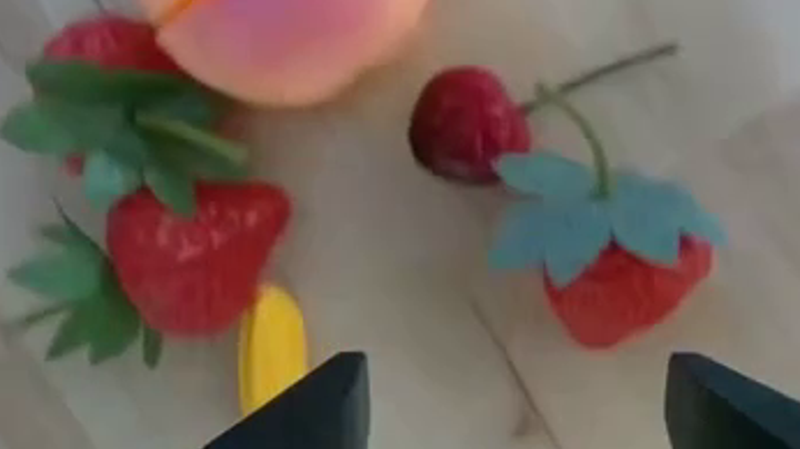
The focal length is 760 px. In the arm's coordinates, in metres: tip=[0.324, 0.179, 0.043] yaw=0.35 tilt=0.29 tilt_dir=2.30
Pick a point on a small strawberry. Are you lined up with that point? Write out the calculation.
Small strawberry: pixel (616, 234)
Going straight down, the gripper lands at: (540, 320)
Error right in the image ≈ 0.014 m
Error up in the image ≈ 0.019 m
Image right, in the arm's axes = (cos(yaw), sin(yaw)) = (cos(0.35), sin(0.35)) = (0.939, 0.343)
Image up, in the arm's axes = (-sin(yaw), cos(yaw)) = (-0.343, 0.939)
Move = error right × image right + error up × image up = 0.014 × (0.939, 0.343) + 0.019 × (-0.343, 0.939) = (0.007, 0.023) m
New position = tip + move = (0.324, 0.179) + (0.007, 0.023) = (0.331, 0.202) m
Distance to move = √(0.007² + 0.023²) = 0.024 m
Lined up (within 0.02 m)? 0.024 ≥ 0.02, so no
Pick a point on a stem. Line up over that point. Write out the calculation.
Stem: pixel (549, 96)
Going straight down, the gripper lands at: (540, 320)
Error right in the image ≈ 0.001 m
Error up in the image ≈ 0.047 m
Image right, in the arm's axes = (cos(yaw), sin(yaw)) = (cos(0.35), sin(0.35)) = (0.939, 0.343)
Image up, in the arm's axes = (-sin(yaw), cos(yaw)) = (-0.343, 0.939)
Move = error right × image right + error up × image up = 0.001 × (0.939, 0.343) + 0.047 × (-0.343, 0.939) = (-0.015, 0.044) m
New position = tip + move = (0.324, 0.179) + (-0.015, 0.044) = (0.309, 0.223) m
Distance to move = √((-0.015)² + 0.044²) = 0.046 m
Lined up to begin with (within 0.02 m)? 0.046 ≥ 0.02, so no
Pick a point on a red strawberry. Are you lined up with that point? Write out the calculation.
Red strawberry: pixel (188, 260)
Going straight down, the gripper lands at: (540, 320)
Error right in the image ≈ -0.063 m
Error up in the image ≈ 0.015 m
Image right, in the arm's axes = (cos(yaw), sin(yaw)) = (cos(0.35), sin(0.35)) = (0.939, 0.343)
Image up, in the arm's axes = (-sin(yaw), cos(yaw)) = (-0.343, 0.939)
Move = error right × image right + error up × image up = -0.063 × (0.939, 0.343) + 0.015 × (-0.343, 0.939) = (-0.064, -0.008) m
New position = tip + move = (0.324, 0.179) + (-0.064, -0.008) = (0.260, 0.171) m
Distance to move = √((-0.064)² + (-0.008)²) = 0.064 m
Lined up (within 0.02 m)? 0.064 ≥ 0.02, so no
